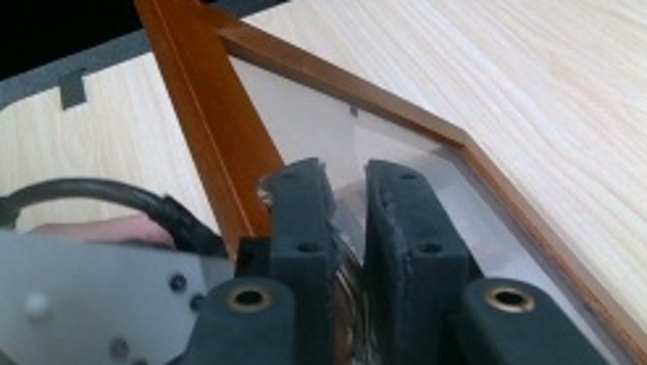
1. which one closer to camera, the spot at (67, 166) or the spot at (627, 195)?
spot at (627, 195)
2. Looking at this photo, what's the depth of the spot at (248, 319)? Answer in centimetres. Leave out the unit.
6.7
3. What is the distance between the camera and the spot at (232, 114)? Answer in centimetres. Leave out the unit.
16.7
4. Which is closer: the spot at (122, 337), the spot at (461, 308)?
spot at (461, 308)
5. Using depth, how far is the spot at (232, 114) from the spot at (627, 195)? Answer in centimetres. Leave out the unit.
27.7
6. How far from the camera would you say the spot at (619, 313) is? Answer in centimetres. Leave out the unit.
26.2
